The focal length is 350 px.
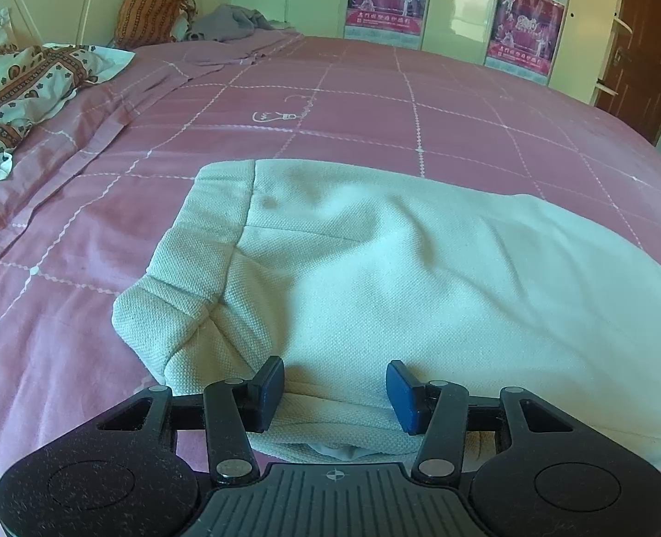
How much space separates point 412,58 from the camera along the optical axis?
2.948ft

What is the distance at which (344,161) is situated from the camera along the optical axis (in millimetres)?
341

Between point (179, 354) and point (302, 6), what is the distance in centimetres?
190.4

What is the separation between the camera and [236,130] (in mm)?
387

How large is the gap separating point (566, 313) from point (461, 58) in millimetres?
1826

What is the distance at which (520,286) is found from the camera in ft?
0.667

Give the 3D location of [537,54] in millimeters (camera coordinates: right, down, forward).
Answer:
(1128, -1207, 1369)

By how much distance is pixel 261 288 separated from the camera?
0.543 ft

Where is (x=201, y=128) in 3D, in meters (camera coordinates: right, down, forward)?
(-0.164, -0.180, 0.390)

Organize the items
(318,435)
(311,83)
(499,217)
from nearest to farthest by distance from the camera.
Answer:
(318,435) → (499,217) → (311,83)

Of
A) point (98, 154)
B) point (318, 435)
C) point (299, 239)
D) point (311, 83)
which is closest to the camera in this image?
point (318, 435)

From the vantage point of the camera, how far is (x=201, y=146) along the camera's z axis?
0.353 metres

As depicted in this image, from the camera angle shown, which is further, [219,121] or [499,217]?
[219,121]

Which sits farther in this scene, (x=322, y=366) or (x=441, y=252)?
(x=441, y=252)

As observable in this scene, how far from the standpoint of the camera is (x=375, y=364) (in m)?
0.145

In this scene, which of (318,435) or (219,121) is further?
(219,121)

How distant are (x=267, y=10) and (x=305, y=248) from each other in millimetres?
1882

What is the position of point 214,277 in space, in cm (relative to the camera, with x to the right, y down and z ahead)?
(-5.5, 0.4, 15.7)

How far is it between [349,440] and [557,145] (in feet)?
1.936

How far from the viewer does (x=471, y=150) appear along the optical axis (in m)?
0.395

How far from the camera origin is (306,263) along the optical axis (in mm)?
182

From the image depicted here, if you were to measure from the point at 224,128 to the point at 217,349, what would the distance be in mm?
339
